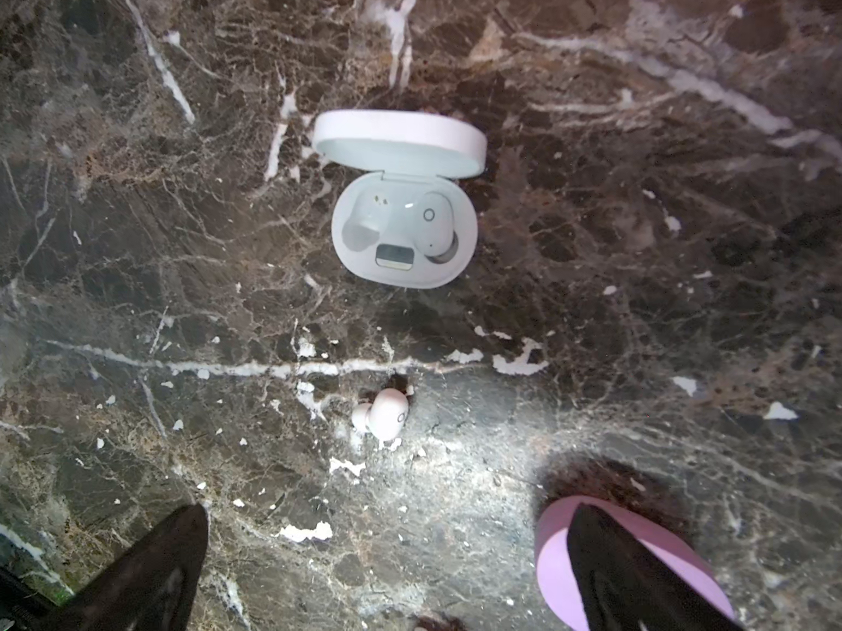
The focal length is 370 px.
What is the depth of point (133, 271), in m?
0.215
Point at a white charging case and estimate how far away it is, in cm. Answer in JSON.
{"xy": [415, 150], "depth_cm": 11.3}
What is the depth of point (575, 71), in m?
0.136
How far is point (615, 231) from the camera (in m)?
0.136
